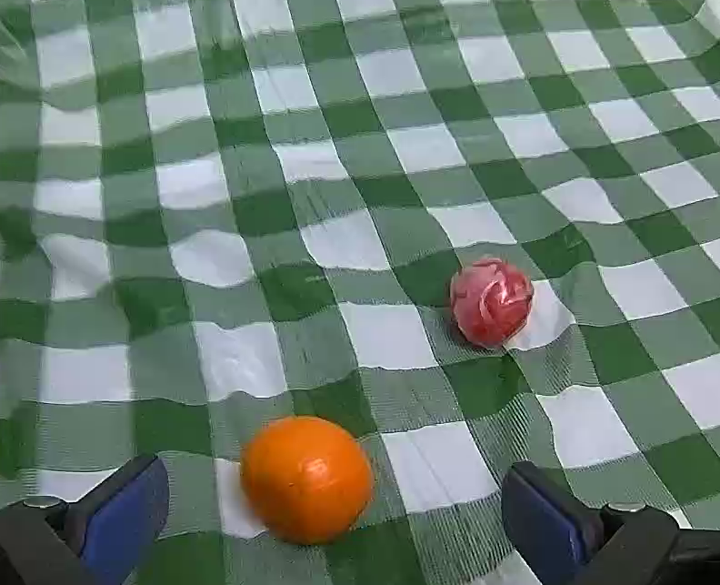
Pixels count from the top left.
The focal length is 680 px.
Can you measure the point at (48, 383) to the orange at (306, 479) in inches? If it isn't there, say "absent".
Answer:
4.2 inches
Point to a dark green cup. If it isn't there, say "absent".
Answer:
absent
